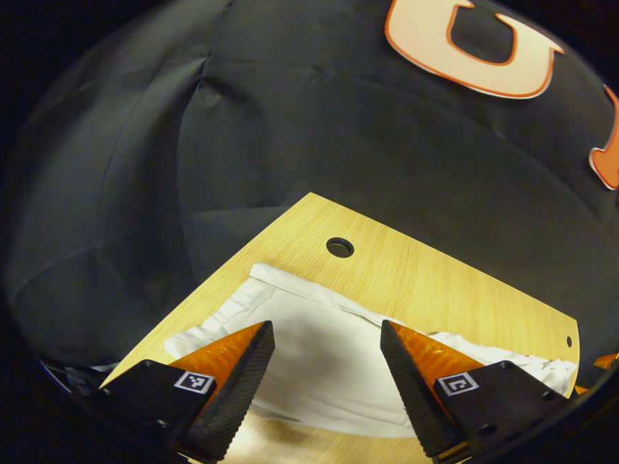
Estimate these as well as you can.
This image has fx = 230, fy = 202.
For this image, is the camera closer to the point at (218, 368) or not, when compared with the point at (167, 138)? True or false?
true
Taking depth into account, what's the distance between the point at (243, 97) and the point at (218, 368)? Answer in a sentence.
It comes to 61.9 cm.
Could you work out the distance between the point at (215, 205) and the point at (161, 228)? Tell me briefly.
About 18.4 cm, straight-line.
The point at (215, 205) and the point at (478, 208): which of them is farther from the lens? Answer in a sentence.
I'd go with the point at (215, 205).
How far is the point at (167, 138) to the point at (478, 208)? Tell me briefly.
Around 79.6 cm.
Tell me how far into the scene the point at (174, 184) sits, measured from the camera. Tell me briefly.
About 50.9 cm from the camera.
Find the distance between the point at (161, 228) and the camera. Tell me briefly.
52.9 cm, roughly.
